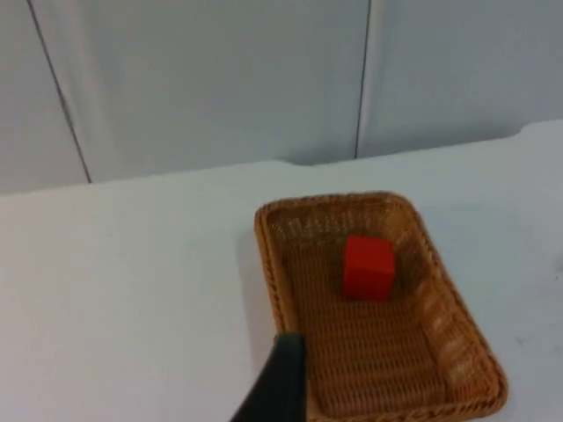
Suppose a half-photo thumbnail must exclude the part of the basket located at (409, 356). Which half, left or right, should it show?
a) left
b) right
Answer: a) left
To slide the cube located at (368, 255) toward the centre of the photo, which side of it should you push on, right or left?
a) left
b) right
Answer: b) right
